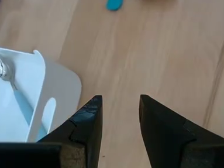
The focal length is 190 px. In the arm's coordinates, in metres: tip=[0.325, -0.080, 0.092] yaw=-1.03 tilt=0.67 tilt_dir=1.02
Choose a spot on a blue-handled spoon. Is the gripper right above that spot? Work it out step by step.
Blue-handled spoon: pixel (23, 103)
Spot straight below the gripper: (144, 111)
Error right in the image ≈ -0.164 m
Error up in the image ≈ 0.013 m
Image right, in the arm's axes = (cos(yaw), sin(yaw)) = (cos(-1.03), sin(-1.03)) = (0.515, -0.857)
Image up, in the arm's axes = (-sin(yaw), cos(yaw)) = (0.857, 0.515)
Move = error right × image right + error up × image up = -0.164 × (0.515, -0.857) + 0.013 × (0.857, 0.515) = (-0.073, 0.147) m
New position = tip + move = (0.325, -0.080) + (-0.073, 0.147) = (0.252, 0.067) m
Length of the move = √((-0.073)² + 0.147²) = 0.164 m
Lined up (within 0.02 m)? 0.164 ≥ 0.02, so no
